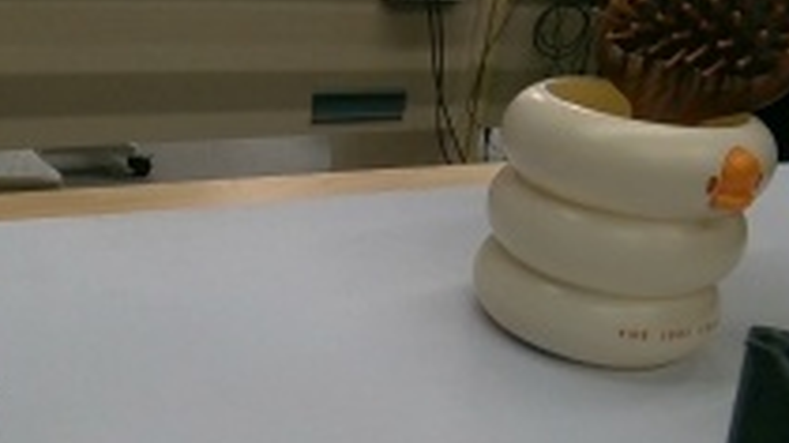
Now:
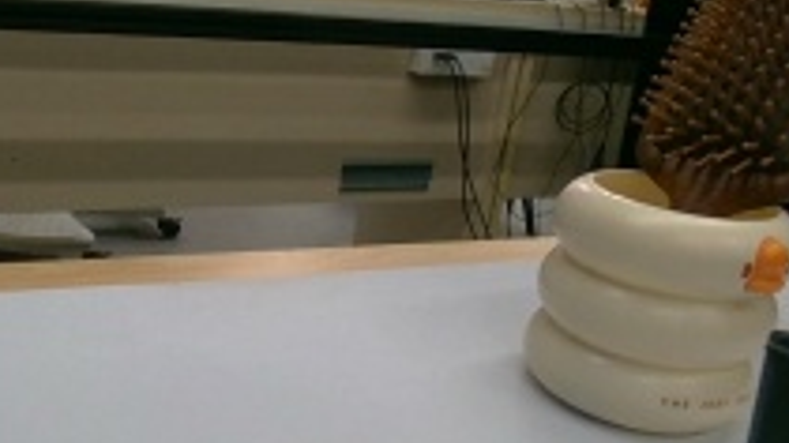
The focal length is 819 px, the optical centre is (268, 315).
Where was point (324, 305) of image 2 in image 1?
[263, 237]
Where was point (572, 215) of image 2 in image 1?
[523, 129]
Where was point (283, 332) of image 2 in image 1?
[214, 266]
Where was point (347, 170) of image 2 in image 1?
[317, 101]
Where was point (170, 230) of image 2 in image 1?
[142, 168]
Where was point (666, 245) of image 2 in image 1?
[626, 157]
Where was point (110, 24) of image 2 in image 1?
out of view
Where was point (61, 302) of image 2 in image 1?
out of view
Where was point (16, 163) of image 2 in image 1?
out of view
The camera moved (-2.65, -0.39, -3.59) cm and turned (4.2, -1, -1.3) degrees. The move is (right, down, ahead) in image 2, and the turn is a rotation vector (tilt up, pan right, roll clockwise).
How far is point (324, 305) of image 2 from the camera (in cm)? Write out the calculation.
Match in image 1: (263, 237)
Lens distortion: small
Corrected for the turn = (263, 237) rotated by (-4.2, 1, 1.3) degrees = (278, 297)
Shift in x = 278 - 324 = -46 px
Pixels from centre = 278 - 268 = 10 px
Depth = (focal length * move right - pixels from centre * move ahead) / shift = (819 * (-2.65) - 10 * (-3.59)) / (-46) = (-2170.35 - (-35.9)) / (-46) = -2134.45 / (-46) = 46.4 cm
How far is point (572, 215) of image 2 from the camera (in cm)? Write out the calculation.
Match in image 1: (523, 129)
Lens distortion: small
Corrected for the turn = (523, 129) rotated by (-4.2, 1, 1.3) degrees = (539, 196)
Shift in x = 539 - 572 = -33 px
Pixels from centre = 539 - 268 = 271 px
Depth = (focal length * move right - pixels from centre * move ahead) / shift = (819 * (-2.65) - 271 * (-3.59)) / (-33) = (-2170.35 - (-972.89)) / (-33) = -1197.46 / (-33) = 36.3 cm
